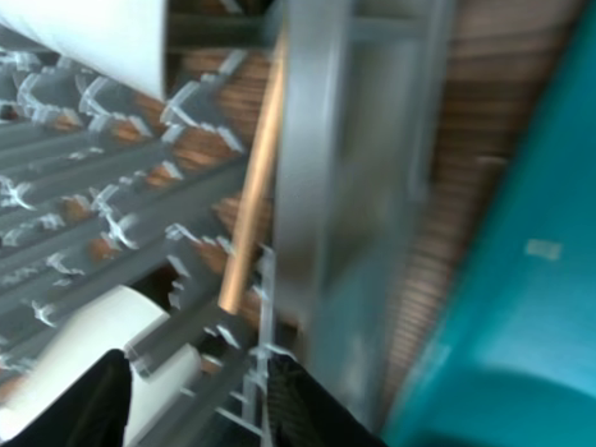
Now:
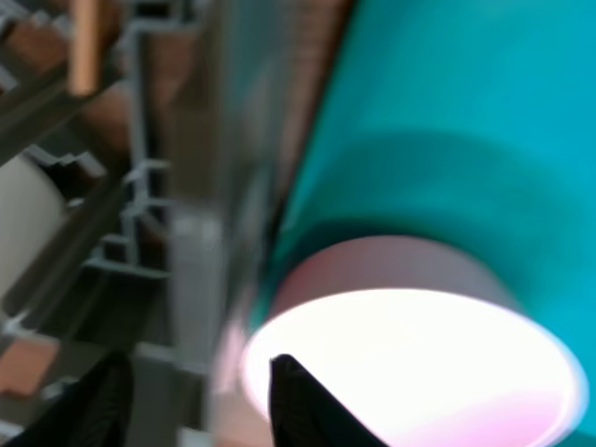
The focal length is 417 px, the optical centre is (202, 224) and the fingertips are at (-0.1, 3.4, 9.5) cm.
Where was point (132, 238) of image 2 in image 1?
[251, 399]
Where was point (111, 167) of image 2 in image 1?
[243, 345]
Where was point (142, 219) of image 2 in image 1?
[261, 388]
